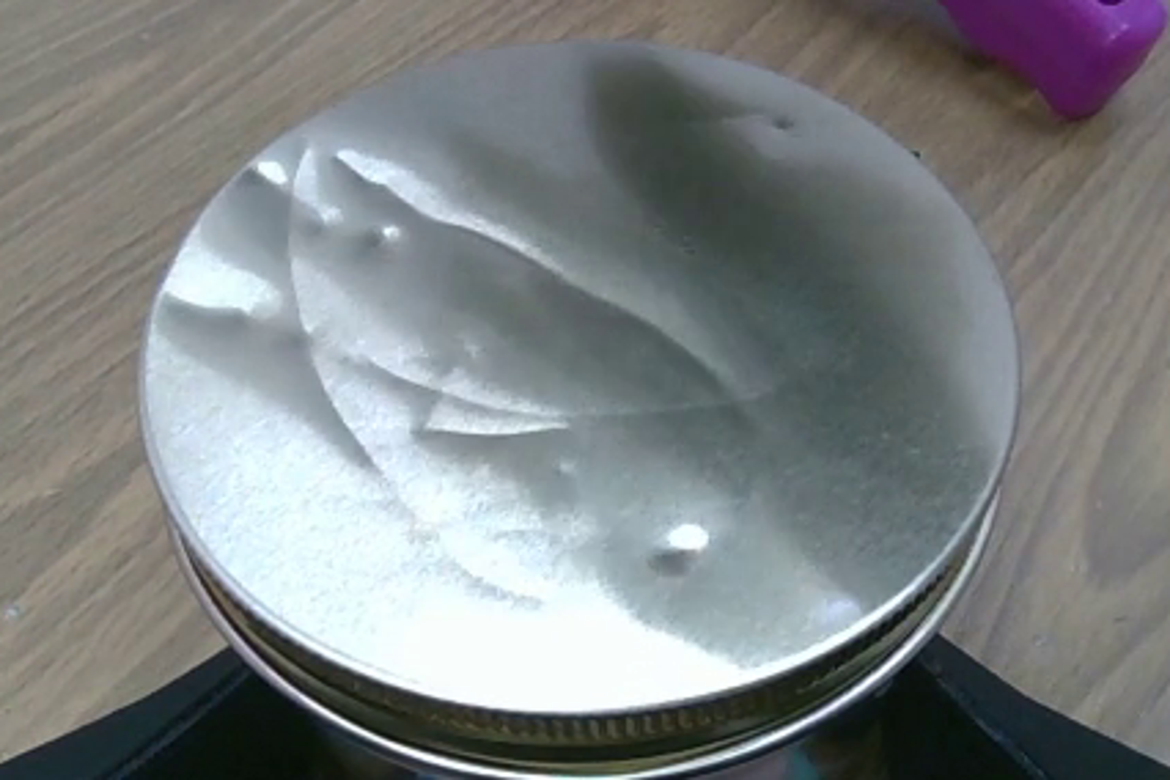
<question>For my lab report, what is the width of the shiny metal lid in cm?</question>
<answer>7.5 cm</answer>
